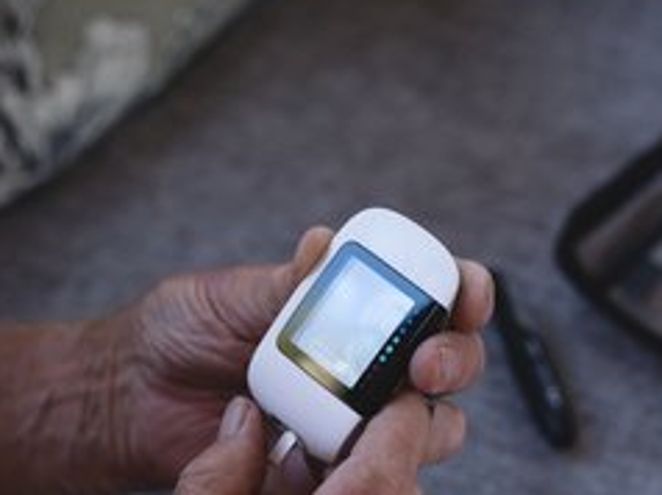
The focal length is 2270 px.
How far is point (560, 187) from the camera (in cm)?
102.2
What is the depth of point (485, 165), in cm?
103.9
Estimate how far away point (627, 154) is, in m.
1.034
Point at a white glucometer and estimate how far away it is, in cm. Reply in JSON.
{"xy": [351, 332], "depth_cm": 74.8}
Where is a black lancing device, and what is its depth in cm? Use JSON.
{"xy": [535, 371], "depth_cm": 93.0}
